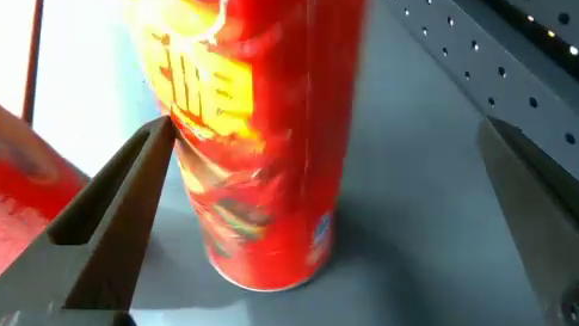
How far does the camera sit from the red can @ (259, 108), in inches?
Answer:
4.0
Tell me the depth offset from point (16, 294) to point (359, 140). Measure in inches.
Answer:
6.9
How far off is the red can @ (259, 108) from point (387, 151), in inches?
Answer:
5.9
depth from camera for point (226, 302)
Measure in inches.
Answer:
8.1
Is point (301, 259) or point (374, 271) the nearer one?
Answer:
point (301, 259)
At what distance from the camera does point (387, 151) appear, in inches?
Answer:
9.3
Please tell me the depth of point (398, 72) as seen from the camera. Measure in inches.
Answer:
10.6
